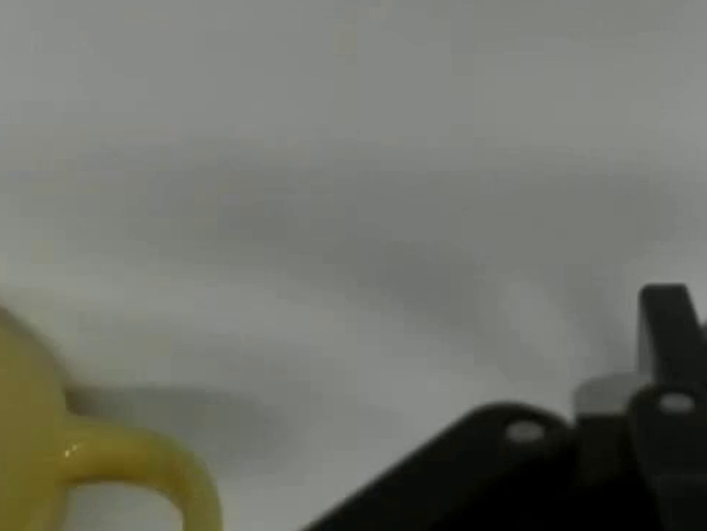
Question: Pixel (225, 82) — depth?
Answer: The estimated depth of pixel (225, 82) from the camera is 222 mm.

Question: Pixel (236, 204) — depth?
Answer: The estimated depth of pixel (236, 204) from the camera is 238 mm.

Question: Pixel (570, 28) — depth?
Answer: The estimated depth of pixel (570, 28) from the camera is 216 mm.

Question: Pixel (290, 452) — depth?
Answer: The estimated depth of pixel (290, 452) from the camera is 278 mm.

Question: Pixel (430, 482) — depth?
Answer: The estimated depth of pixel (430, 482) from the camera is 112 mm.

